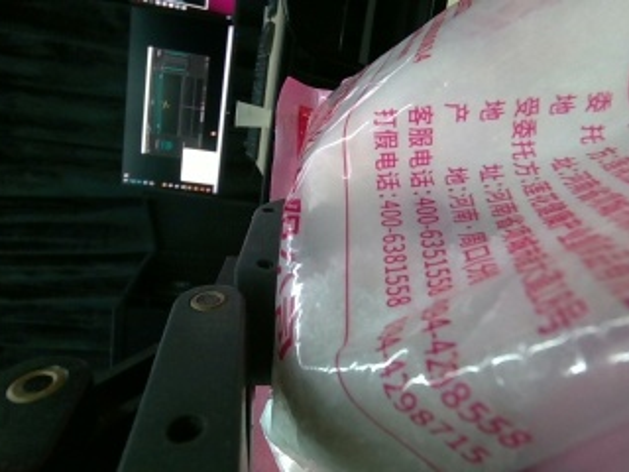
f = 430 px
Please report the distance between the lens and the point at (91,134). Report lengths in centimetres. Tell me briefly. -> The point at (91,134) appears at a camera distance of 200.0 centimetres.
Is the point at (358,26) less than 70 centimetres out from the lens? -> no
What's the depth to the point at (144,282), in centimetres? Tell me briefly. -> The point at (144,282) is at a depth of 176.8 centimetres.
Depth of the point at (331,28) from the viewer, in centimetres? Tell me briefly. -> The distance from the camera to the point at (331,28) is 116.9 centimetres.
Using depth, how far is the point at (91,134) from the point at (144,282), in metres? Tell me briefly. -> Measured point to point, the point at (91,134) and the point at (144,282) are 0.783 metres apart.
